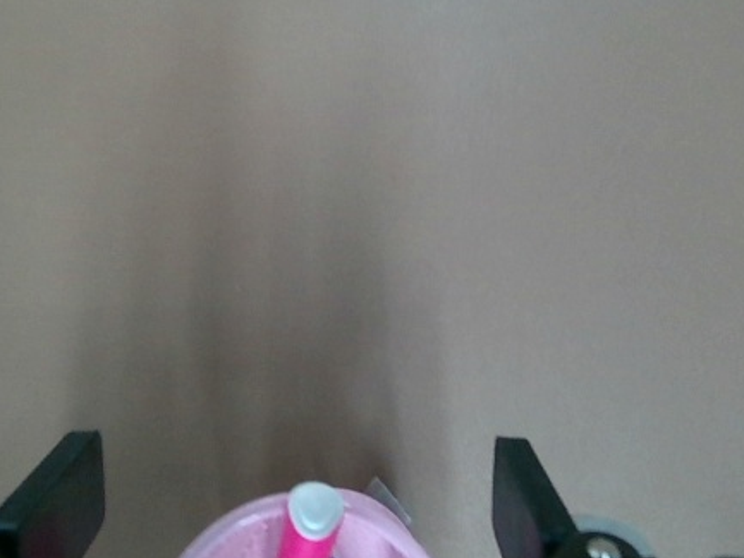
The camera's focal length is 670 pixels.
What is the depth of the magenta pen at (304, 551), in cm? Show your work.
Actual size ≈ 1.4 cm
Endpoints: (281, 547), (331, 557)
Size in pixels = √((331 - 281)² + (557 - 547)²) = 51 px
Depth = focal length × actual size / size in pixels = 670 × 1.4 / 51 = 18.4 cm
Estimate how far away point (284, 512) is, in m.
0.187
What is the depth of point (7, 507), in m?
0.117
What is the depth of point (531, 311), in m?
0.305
